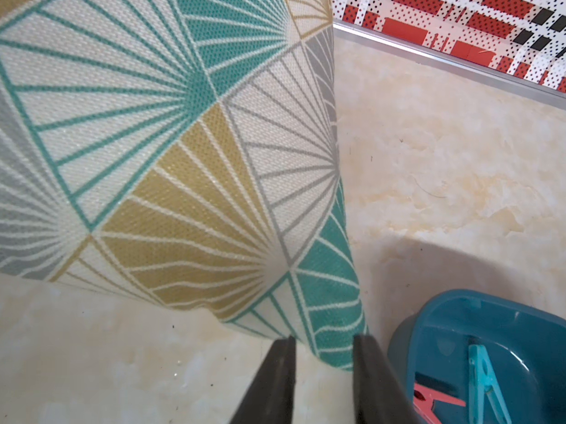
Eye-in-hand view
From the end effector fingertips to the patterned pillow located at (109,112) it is 114mm.
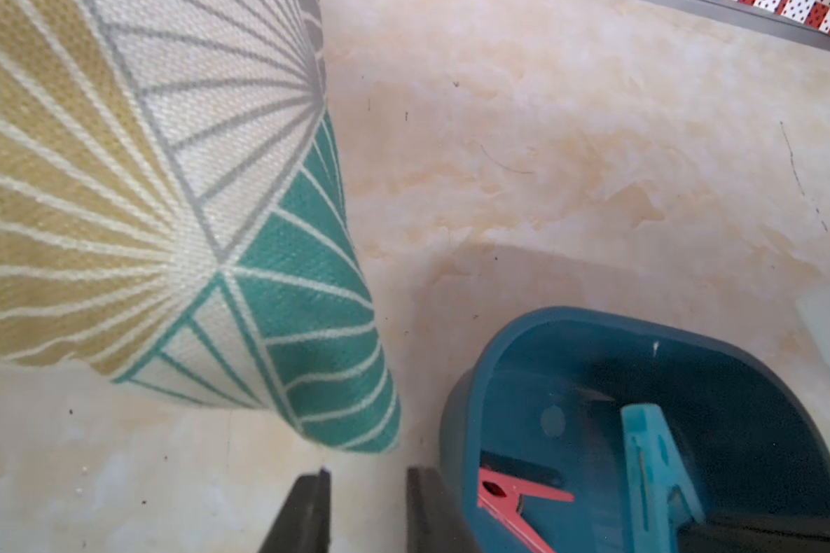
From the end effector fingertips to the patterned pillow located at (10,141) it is 99mm.
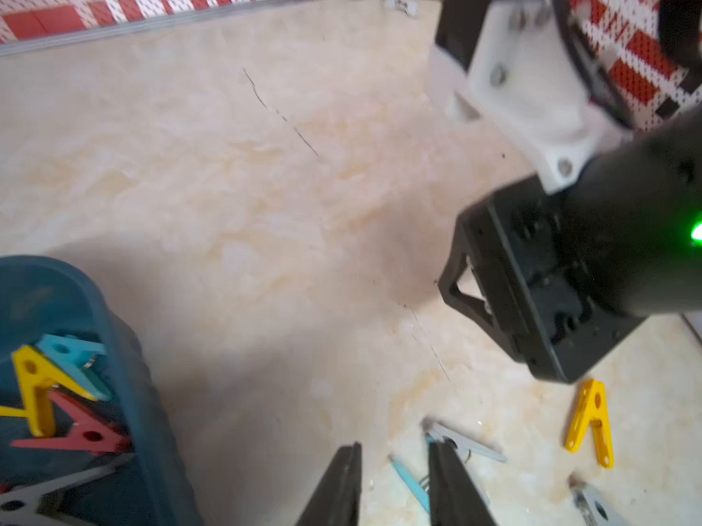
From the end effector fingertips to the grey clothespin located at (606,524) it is 208mm.
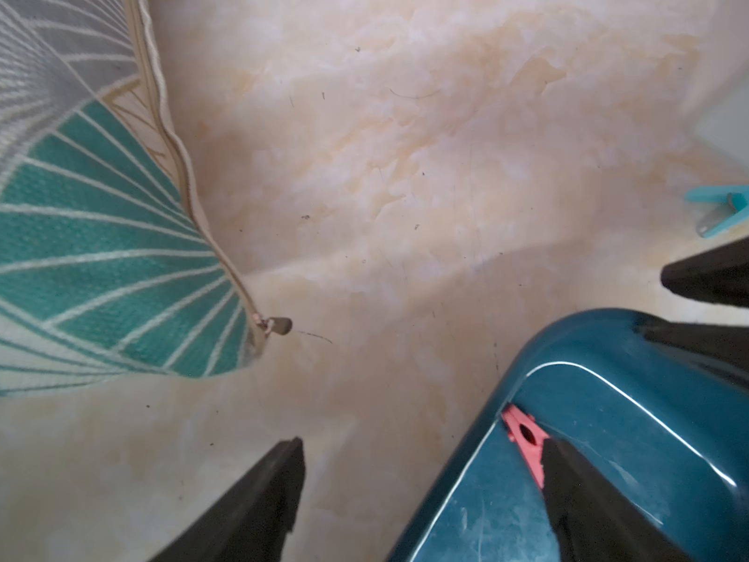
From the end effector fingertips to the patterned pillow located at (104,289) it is 102mm.
